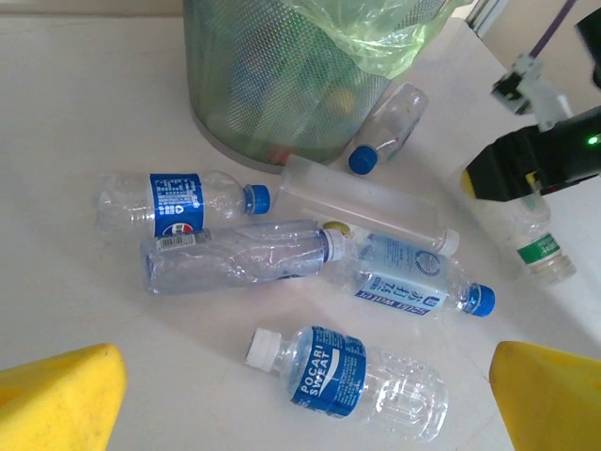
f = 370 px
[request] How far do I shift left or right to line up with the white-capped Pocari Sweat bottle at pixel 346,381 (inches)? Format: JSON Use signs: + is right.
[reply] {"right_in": 1.3}
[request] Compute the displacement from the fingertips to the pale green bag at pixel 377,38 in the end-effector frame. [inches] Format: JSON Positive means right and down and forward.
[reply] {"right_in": 2.0, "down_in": -3.1, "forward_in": 8.9}
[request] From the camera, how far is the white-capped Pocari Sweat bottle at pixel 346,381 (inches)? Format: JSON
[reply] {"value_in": 10.9}
